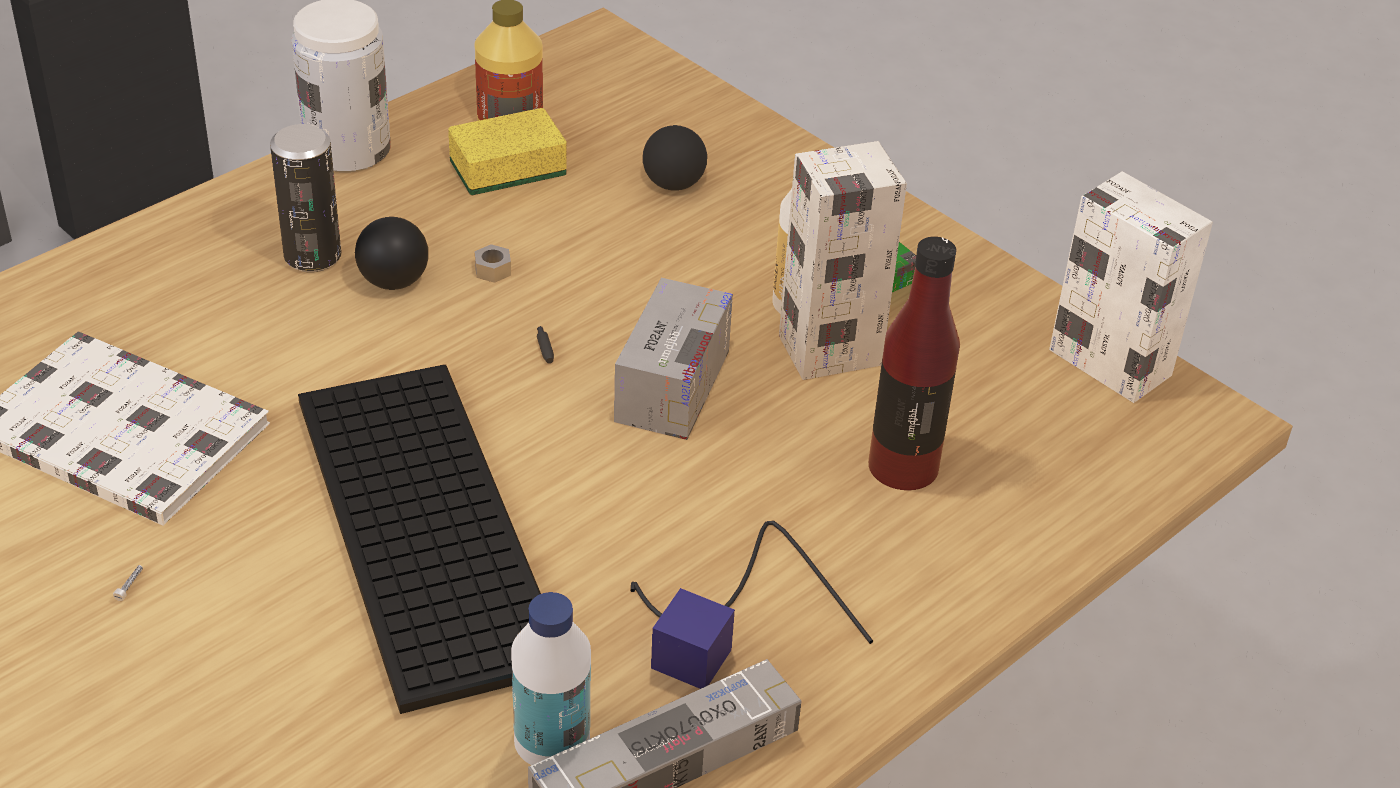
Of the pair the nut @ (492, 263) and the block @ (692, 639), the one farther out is the nut.
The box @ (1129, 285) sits 1.69 m from the camera.
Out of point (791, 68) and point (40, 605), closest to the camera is point (40, 605).
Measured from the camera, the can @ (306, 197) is 1.78 m away.
